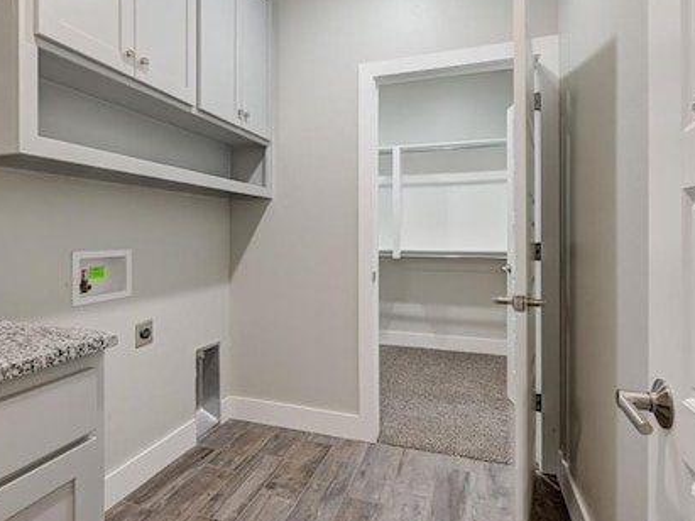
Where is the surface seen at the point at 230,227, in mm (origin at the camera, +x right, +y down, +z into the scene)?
(-749, -216, 2700)

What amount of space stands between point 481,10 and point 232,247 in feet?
6.28

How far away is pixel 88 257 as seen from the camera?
1661 millimetres

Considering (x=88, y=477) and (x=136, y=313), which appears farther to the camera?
(x=136, y=313)

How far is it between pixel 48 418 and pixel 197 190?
1.50m

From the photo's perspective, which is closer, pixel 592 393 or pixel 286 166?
pixel 592 393

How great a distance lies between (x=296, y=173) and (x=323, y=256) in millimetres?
521

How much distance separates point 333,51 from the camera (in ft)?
8.14

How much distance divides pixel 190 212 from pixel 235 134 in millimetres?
485

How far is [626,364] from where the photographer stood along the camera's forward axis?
1.39 m

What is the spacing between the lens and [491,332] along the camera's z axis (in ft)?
14.5

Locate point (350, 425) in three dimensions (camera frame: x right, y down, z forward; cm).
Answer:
(0, 92, 258)

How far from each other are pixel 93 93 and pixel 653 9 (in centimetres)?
172

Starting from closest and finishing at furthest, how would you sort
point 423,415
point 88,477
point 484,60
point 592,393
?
point 88,477 → point 592,393 → point 484,60 → point 423,415

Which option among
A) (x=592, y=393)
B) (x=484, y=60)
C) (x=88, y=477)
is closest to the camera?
(x=88, y=477)

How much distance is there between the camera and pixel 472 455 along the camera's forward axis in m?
2.45

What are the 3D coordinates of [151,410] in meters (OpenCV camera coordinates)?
(-0.94, 0.70, 2.06)

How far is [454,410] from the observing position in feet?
9.95

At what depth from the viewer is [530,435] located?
1.84 metres

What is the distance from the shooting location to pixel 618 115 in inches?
56.0

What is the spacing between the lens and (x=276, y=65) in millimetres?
2564

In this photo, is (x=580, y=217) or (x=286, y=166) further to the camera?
(x=286, y=166)

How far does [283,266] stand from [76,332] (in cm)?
162
